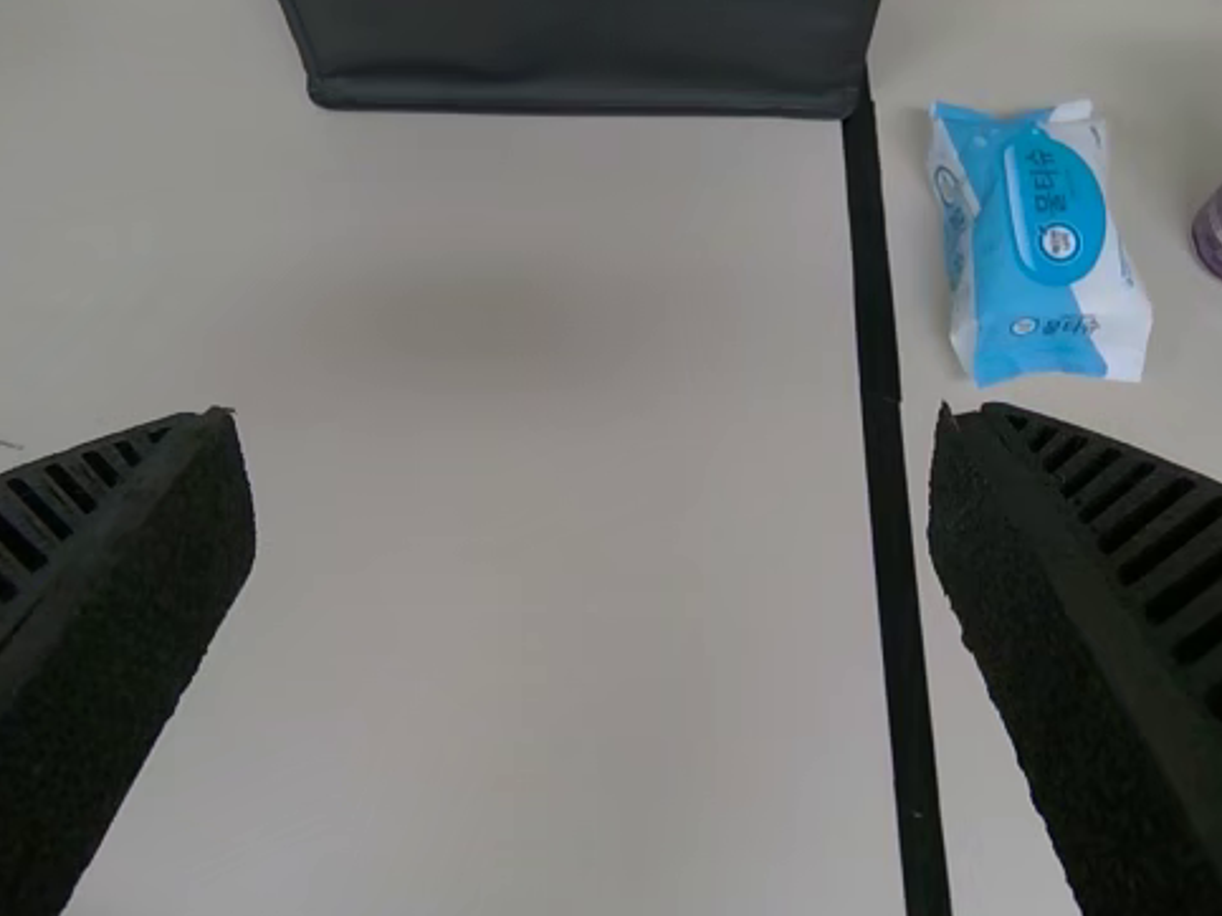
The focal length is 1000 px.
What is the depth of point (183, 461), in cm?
9.9
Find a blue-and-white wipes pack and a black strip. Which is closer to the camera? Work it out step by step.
Blue-and-white wipes pack: pixel (1051, 297), depth: about 44.1 cm
Black strip: pixel (866, 201), depth: about 51.6 cm
Comparison: 44.1 < 51.6
Closer: blue-and-white wipes pack
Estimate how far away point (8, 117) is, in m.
0.530
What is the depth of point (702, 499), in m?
0.448
